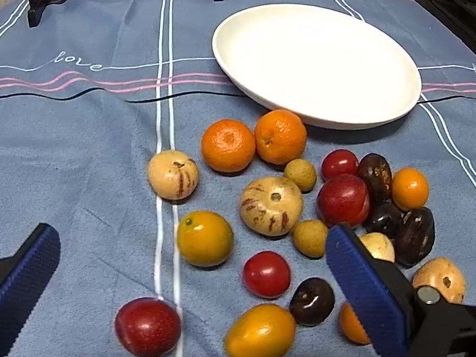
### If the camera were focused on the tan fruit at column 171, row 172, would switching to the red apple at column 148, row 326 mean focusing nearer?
yes

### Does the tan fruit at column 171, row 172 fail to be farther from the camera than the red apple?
no

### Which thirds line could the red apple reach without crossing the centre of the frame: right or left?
left

